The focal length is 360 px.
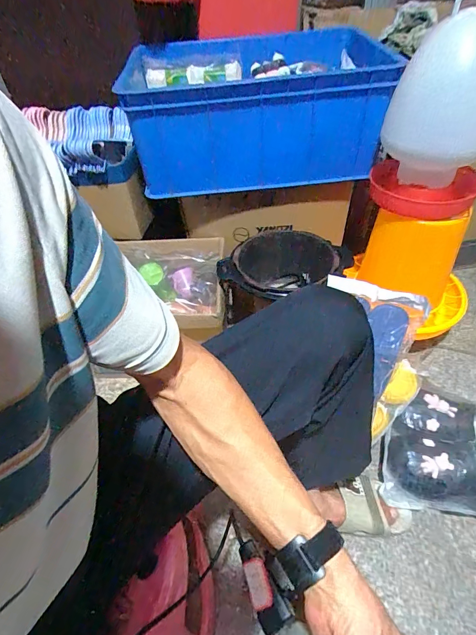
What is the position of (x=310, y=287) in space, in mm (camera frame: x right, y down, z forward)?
(91, -37, 444)

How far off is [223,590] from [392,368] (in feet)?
1.658

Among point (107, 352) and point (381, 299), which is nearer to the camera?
point (107, 352)

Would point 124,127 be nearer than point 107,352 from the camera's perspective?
No

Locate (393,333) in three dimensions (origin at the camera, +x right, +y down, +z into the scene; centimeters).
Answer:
(30.7, 3.3, 70.4)

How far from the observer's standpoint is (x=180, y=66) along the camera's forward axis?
0.907m

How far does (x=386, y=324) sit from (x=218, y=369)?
0.496m

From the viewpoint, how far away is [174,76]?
896 mm

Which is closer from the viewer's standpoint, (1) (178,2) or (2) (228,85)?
(2) (228,85)

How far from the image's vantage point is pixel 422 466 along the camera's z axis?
2.180 ft

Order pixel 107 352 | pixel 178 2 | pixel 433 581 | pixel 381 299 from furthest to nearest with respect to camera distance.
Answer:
pixel 178 2 → pixel 381 299 → pixel 433 581 → pixel 107 352

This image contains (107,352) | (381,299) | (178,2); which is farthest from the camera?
(178,2)

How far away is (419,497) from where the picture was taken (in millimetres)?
662

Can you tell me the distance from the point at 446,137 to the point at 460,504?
1010mm

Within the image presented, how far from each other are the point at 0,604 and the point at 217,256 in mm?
867

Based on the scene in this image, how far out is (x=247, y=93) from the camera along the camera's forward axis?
2.288 ft

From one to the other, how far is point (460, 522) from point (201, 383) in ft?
2.238

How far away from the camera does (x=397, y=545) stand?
0.638 m

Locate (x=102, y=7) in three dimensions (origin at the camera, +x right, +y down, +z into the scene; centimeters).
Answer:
(-31.4, -71.4, 82.1)

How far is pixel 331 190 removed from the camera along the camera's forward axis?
2.926ft

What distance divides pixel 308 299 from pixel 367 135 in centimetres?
54.0

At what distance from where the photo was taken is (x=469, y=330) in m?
1.029

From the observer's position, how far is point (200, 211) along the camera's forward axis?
0.990 metres
